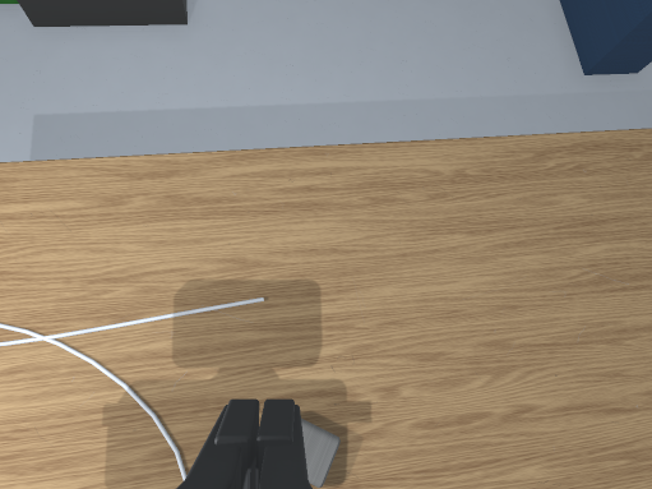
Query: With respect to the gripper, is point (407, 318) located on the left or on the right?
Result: Right.
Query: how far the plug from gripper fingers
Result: 30.0 cm.
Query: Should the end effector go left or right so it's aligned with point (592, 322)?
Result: Right.
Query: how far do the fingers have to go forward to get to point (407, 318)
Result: 32.2 cm.
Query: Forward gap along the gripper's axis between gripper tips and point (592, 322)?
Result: 33.6 cm.
